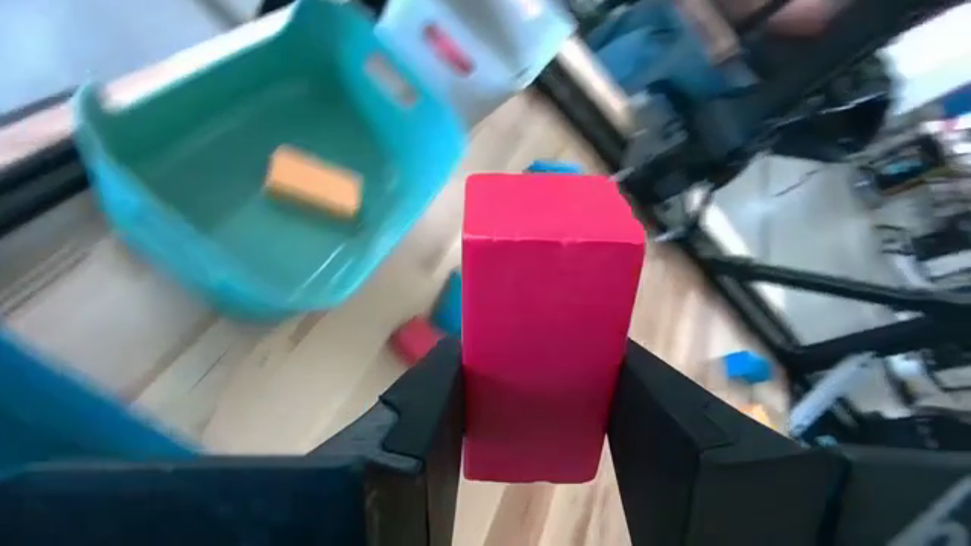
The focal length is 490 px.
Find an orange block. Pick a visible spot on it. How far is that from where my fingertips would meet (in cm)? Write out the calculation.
Where the fingertips would meet: at (534, 363), depth: about 11.0 cm
Orange block: at (305, 181), depth: about 32.6 cm
Ahead = object depth - fingertip depth = 32.6 - 11.0 = 21.6 cm
Right of the fingertips: about -13.2 cm
Down from the fingertips: about -8.3 cm
Distance = sqrt(ahead^2 + right^2 + down^2) = sqrt(21.6^2 + (-13.2)^2 + (-8.3)^2) = 26.6 cm
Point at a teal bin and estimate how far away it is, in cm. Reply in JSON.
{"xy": [314, 91], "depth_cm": 36.8}
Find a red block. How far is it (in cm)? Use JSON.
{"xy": [551, 232], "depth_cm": 7.9}
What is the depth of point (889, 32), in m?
0.472
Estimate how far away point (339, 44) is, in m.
0.344
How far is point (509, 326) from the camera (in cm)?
8.5
